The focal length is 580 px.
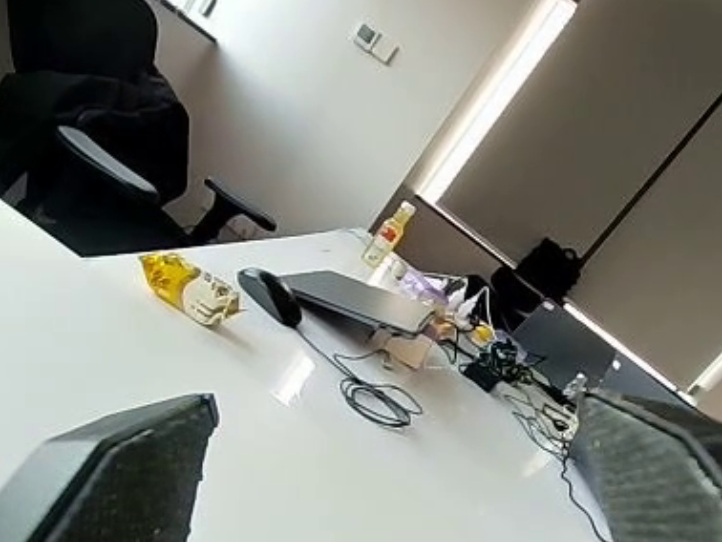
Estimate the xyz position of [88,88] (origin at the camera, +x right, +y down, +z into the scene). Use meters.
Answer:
(-0.599, -0.391, 1.396)

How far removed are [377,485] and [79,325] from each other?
0.947 feet

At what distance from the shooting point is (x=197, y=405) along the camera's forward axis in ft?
0.30

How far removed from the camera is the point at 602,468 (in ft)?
0.29

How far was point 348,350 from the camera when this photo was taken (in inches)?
32.97

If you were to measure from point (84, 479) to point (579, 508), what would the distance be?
97.4cm

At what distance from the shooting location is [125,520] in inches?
2.65

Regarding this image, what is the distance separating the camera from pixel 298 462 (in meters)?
0.47

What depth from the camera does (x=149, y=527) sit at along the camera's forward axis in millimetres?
73

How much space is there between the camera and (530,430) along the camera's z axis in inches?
44.40

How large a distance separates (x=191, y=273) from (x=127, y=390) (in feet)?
0.61

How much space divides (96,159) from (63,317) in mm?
831

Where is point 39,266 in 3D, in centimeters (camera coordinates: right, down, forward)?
(-26.1, -0.2, 49.0)

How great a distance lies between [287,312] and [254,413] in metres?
0.27

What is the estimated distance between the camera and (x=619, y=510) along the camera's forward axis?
80mm

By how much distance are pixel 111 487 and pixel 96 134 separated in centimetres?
149.2

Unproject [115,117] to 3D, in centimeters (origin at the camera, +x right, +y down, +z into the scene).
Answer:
(-56.3, -34.3, 144.2)

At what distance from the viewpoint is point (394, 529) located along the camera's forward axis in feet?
1.55
